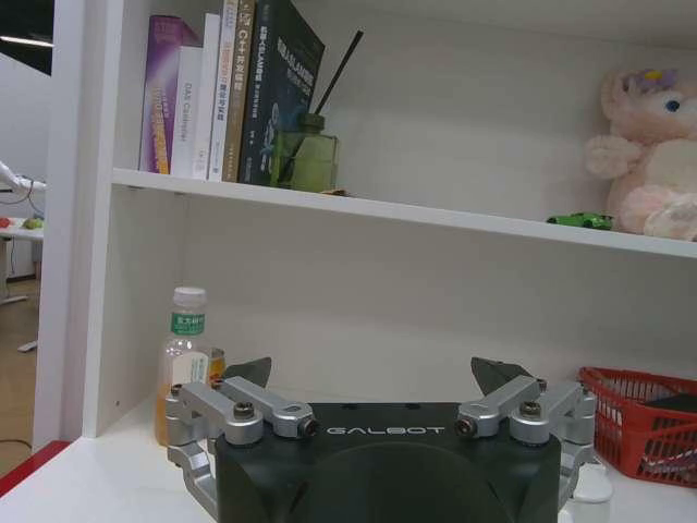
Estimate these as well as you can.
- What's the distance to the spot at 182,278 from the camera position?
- 76.8 cm.
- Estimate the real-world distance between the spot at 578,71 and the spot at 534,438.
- 76.9 cm.
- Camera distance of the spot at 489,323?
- 76.7 cm.
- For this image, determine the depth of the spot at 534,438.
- 13.6 cm.
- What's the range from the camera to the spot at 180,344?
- 54.8 cm.
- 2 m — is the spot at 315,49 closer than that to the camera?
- Yes.
